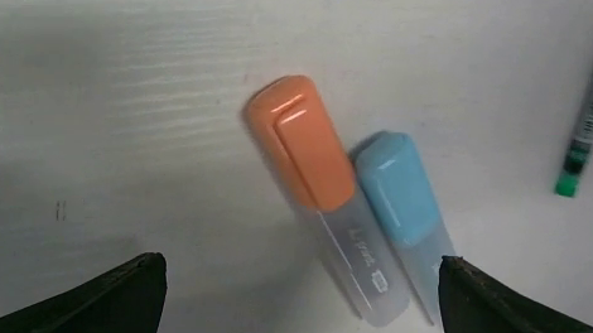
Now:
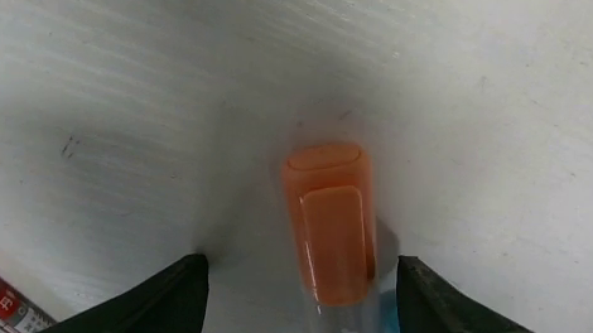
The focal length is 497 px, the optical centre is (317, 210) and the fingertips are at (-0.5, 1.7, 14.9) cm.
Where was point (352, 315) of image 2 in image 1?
[351, 213]
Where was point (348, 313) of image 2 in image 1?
[348, 212]
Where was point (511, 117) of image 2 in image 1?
[361, 19]
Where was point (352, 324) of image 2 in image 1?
[355, 222]
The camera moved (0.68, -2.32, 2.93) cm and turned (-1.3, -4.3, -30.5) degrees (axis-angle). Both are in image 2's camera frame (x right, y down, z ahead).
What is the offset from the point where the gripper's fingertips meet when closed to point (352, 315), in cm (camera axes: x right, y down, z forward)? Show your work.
Match in image 1: (351, 213)
Lens distortion: small
Corrected for the turn = (351, 213) rotated by (1.3, 4.3, 30.5) degrees = (384, 229)
Disparity in y = 229 - 315 = -86 px
Pixels from centre = 229 - 210 = 19 px
Depth = (focal length * move down - pixels from centre * move ahead) / disparity = (497 * (-2.32) - 19 * 2.93) / (-86) = (-1153.04 - 55.67) / (-86) = -1208.71 / (-86) = 14.1 cm
Right of the camera = (x - centre x) * depth / focal length = (352 - 317) * 14.1 / 497 = 1.0 cm
Down from the camera = (y - centre y) * depth / focal length = (315 - 210) * 14.1 / 497 = 3.0 cm
From the fingertips = (right, down, depth) - fingertips = (1.0, 3.0, 14.1) - (-0.5, 1.7, 14.9) = (1.5, 1.3, -0.8) cm
If I closed now, would that point be between the fingertips? yes
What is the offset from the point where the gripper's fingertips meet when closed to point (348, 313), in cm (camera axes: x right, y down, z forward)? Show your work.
Match in image 1: (348, 212)
Lens distortion: small
Corrected for the turn = (348, 212) rotated by (1.3, 4.3, 30.5) degrees = (382, 227)
Disparity in y = 227 - 313 = -86 px
Pixels from centre = 227 - 210 = 17 px
Depth = (focal length * move down - pixels from centre * move ahead) / disparity = (497 * (-2.32) - 17 * 2.93) / (-86) = (-1153.04 - 49.81) / (-86) = -1202.85 / (-86) = 14.0 cm
Right of the camera = (x - centre x) * depth / focal length = (348 - 317) * 14.0 / 497 = 0.9 cm
Down from the camera = (y - centre y) * depth / focal length = (313 - 210) * 14.0 / 497 = 2.9 cm
From the fingertips = (right, down, depth) - fingertips = (0.9, 2.9, 14.0) - (-0.5, 1.7, 14.9) = (1.4, 1.2, -0.9) cm
If I closed now, would that point be between the fingertips? yes
